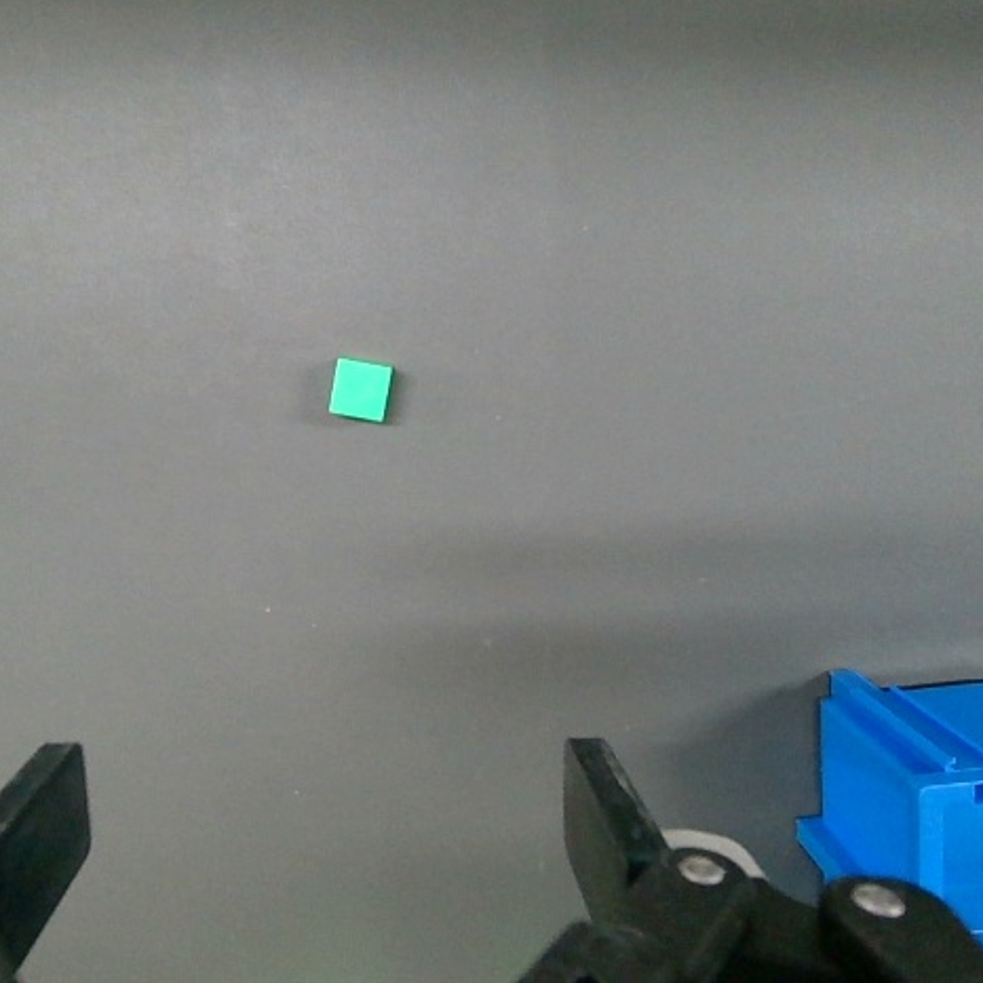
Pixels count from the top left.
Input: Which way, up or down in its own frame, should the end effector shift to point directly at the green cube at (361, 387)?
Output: up
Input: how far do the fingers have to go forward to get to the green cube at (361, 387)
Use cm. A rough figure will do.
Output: roughly 38 centimeters
